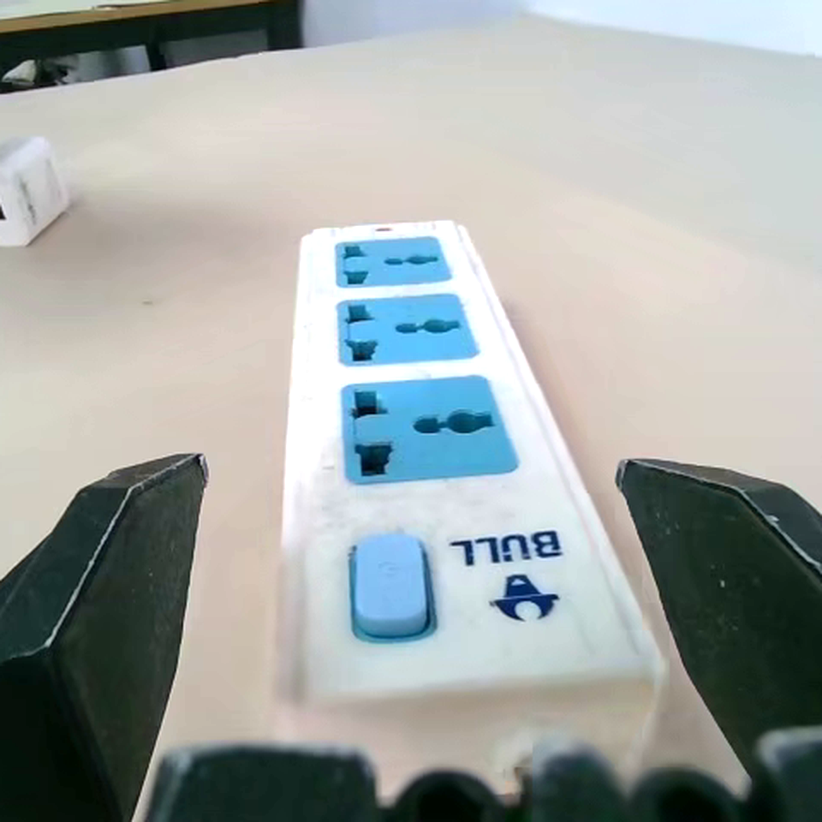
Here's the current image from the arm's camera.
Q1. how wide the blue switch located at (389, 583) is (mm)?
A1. 12 mm.

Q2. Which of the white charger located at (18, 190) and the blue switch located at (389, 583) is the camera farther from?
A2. The white charger.

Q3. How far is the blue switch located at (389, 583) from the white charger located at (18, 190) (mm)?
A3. 286 mm.

